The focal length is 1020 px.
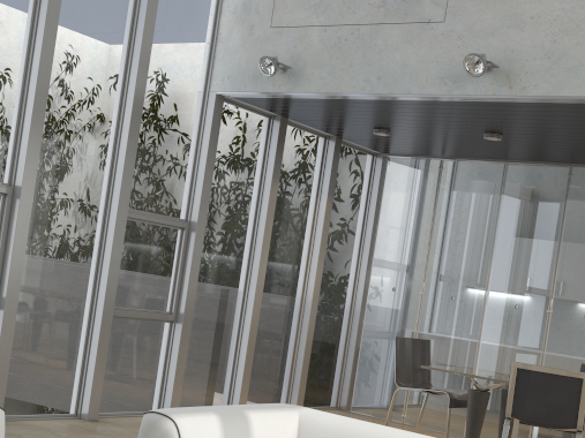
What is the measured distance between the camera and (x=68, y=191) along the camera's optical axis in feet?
24.3

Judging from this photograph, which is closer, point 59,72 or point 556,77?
point 556,77

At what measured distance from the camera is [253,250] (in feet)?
30.1

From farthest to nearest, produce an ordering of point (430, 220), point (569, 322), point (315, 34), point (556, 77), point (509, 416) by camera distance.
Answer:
point (430, 220), point (569, 322), point (315, 34), point (509, 416), point (556, 77)

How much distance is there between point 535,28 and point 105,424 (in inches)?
163

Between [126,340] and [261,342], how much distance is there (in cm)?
177

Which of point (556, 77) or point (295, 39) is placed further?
point (295, 39)

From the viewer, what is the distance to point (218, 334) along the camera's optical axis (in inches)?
351

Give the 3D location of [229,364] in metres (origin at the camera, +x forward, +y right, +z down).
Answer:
(9.05, -0.57, 1.30)

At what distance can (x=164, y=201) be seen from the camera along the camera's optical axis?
8.22 m

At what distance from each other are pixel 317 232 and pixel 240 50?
224 cm

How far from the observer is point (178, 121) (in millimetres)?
8280

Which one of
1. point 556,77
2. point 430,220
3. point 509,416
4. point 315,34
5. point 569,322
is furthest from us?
point 430,220

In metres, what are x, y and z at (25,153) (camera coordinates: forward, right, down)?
(6.92, -1.79, -0.44)

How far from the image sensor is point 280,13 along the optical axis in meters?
8.17

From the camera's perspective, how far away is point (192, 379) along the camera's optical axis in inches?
341

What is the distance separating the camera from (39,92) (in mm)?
6974

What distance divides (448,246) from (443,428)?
70.4 inches

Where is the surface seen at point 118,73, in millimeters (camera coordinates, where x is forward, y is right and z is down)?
(7708, -1298, -1081)

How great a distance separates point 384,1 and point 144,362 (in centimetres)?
336

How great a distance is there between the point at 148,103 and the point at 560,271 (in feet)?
13.4

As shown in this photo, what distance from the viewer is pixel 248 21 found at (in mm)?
8352

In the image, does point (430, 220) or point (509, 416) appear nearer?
point (509, 416)
